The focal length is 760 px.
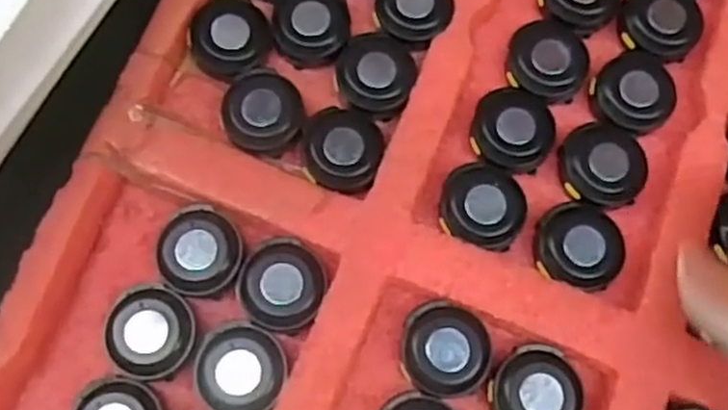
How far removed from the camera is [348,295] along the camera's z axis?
0.252 meters

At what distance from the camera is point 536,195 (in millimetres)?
275

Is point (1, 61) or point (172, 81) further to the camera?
point (172, 81)

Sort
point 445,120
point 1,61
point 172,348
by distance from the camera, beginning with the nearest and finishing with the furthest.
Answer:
point 1,61, point 172,348, point 445,120

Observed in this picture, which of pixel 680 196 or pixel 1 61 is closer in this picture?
pixel 1 61

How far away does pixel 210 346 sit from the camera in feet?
0.812

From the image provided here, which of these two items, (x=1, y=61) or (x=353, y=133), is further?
(x=353, y=133)

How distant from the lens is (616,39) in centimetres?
29.0

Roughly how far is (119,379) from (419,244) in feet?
0.352

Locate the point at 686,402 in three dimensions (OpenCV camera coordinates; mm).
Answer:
(104, 64, 250)

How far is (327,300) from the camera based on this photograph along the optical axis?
25.1cm

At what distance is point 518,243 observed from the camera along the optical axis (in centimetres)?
27.1

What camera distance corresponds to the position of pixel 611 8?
11.33 inches

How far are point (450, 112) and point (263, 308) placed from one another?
96 mm

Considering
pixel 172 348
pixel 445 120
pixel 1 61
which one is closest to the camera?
pixel 1 61

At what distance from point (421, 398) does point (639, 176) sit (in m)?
0.109

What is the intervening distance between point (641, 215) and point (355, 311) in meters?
0.112

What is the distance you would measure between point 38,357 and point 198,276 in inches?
2.29

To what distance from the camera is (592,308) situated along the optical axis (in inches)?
10.06

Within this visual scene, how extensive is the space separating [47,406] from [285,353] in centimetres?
8.2

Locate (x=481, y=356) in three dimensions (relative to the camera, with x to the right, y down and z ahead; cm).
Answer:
(3.8, 5.0, 25.1)

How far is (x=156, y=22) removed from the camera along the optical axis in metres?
0.276

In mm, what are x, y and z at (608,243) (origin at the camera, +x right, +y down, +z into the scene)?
(83, 13, 261)
